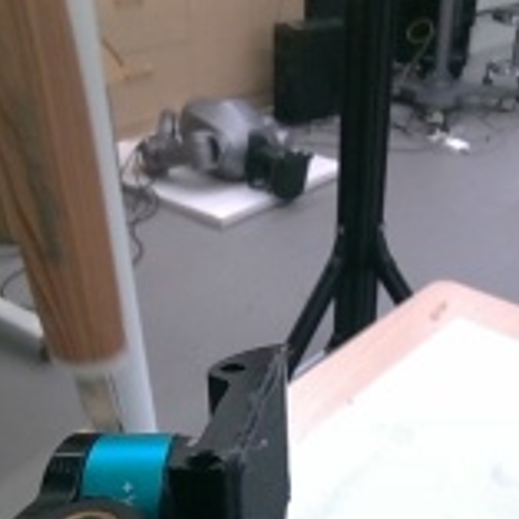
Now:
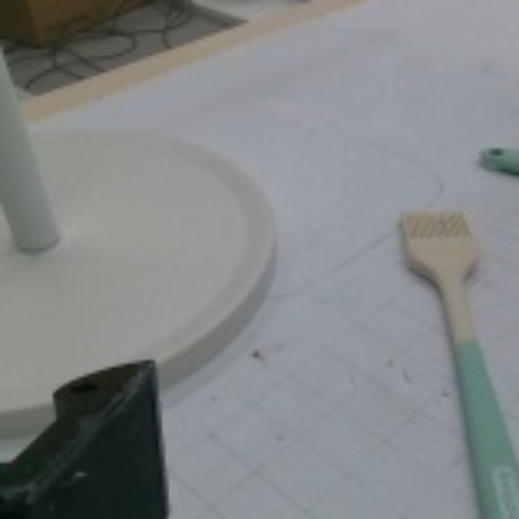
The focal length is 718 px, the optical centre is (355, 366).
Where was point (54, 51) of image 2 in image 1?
hidden
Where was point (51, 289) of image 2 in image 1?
out of view
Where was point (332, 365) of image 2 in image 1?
out of view
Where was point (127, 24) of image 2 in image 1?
hidden
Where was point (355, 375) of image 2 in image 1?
out of view
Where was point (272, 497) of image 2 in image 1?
out of view
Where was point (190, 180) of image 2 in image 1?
out of view
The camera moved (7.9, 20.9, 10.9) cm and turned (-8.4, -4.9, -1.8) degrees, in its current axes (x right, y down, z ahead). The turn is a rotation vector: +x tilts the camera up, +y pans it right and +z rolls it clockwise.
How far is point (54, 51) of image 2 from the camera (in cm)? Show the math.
Same point in image 1: hidden, so can't triangulate
Depth by eye ~ 208.4 cm
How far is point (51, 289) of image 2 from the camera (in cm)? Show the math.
Same point in image 1: out of view, so can't triangulate
Depth by eye ~ 29.0 cm
